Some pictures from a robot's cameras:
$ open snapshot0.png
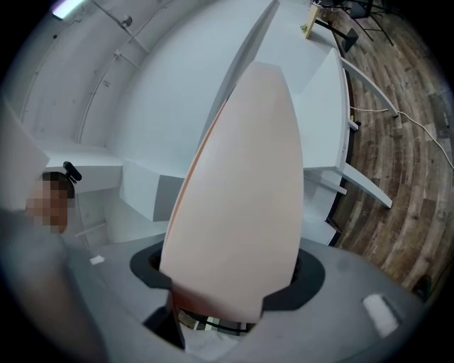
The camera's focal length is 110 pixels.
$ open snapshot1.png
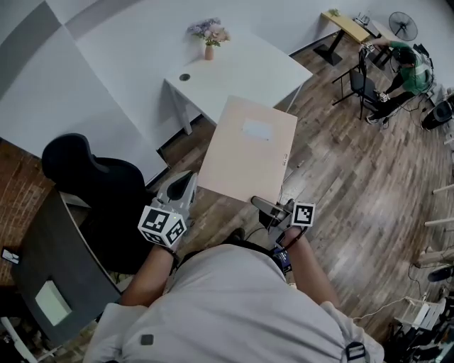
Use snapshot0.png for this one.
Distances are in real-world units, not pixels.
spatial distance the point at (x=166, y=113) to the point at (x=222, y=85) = 598 mm
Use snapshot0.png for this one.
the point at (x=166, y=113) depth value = 870 mm
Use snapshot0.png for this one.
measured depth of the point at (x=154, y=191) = 750 mm
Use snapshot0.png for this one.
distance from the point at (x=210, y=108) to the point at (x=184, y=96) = 338 mm
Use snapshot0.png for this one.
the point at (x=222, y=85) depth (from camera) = 776 mm
